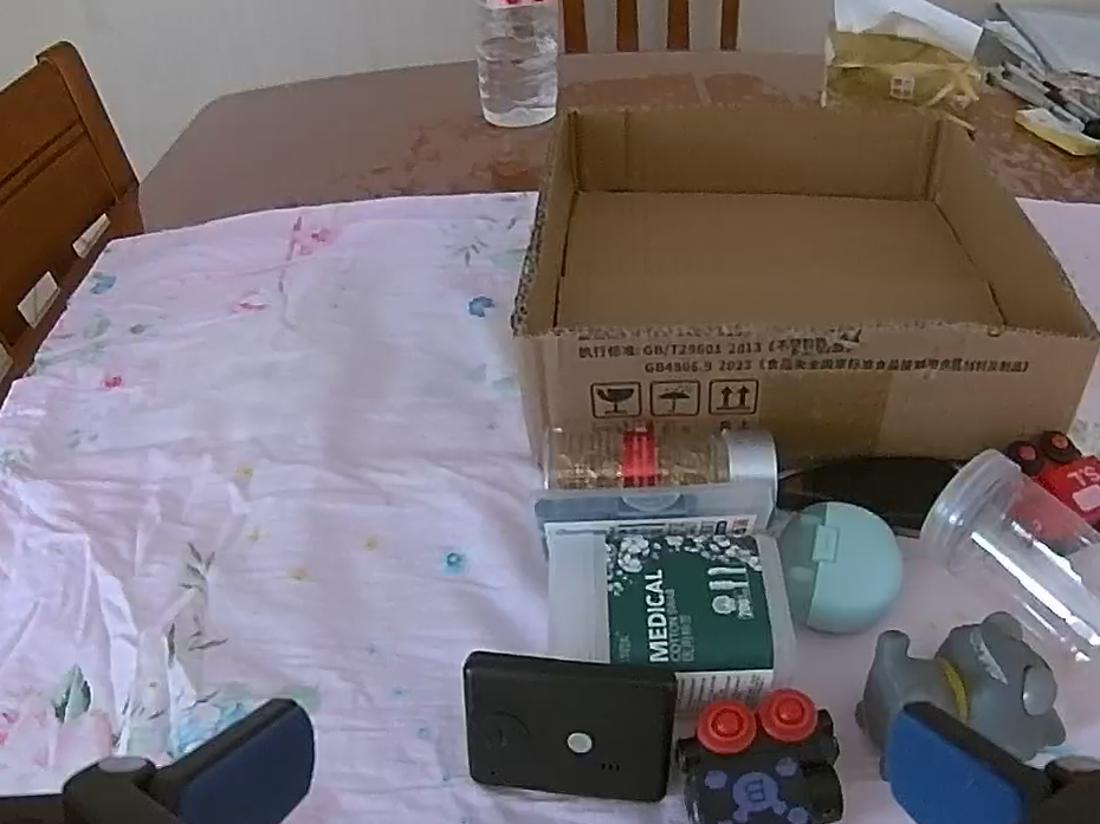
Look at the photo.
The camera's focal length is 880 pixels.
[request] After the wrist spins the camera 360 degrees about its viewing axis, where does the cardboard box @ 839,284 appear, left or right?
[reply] right
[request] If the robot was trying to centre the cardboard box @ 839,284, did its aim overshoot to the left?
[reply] yes
